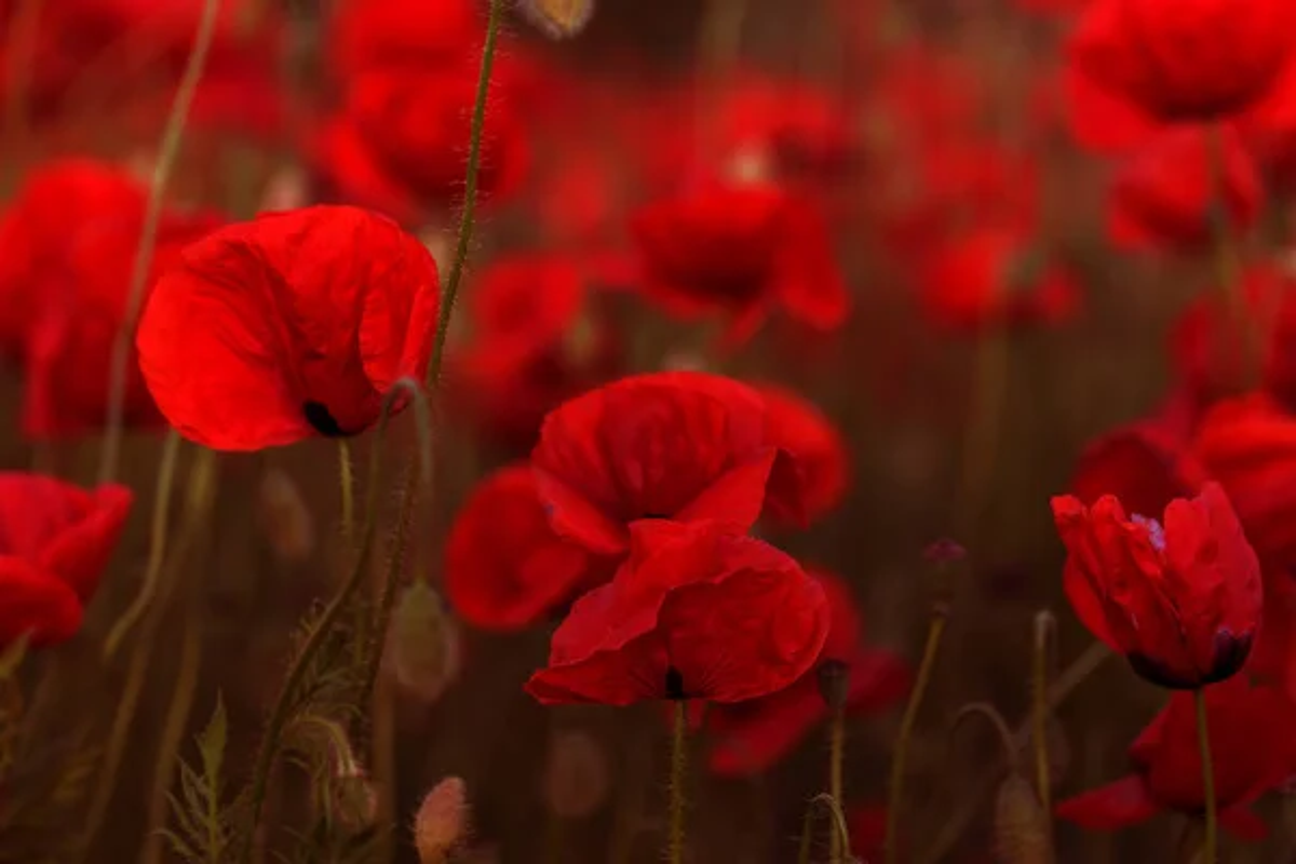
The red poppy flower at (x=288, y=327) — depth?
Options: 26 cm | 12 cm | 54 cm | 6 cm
54 cm
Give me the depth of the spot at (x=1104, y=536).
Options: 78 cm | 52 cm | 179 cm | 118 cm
52 cm
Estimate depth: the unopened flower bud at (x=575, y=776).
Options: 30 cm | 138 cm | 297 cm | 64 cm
64 cm
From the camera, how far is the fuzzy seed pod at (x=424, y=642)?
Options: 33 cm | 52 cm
52 cm
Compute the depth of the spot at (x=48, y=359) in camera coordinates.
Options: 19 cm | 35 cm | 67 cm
67 cm
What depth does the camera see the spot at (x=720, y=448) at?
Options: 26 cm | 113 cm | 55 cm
55 cm
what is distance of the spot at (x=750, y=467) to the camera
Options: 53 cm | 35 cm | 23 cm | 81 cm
53 cm
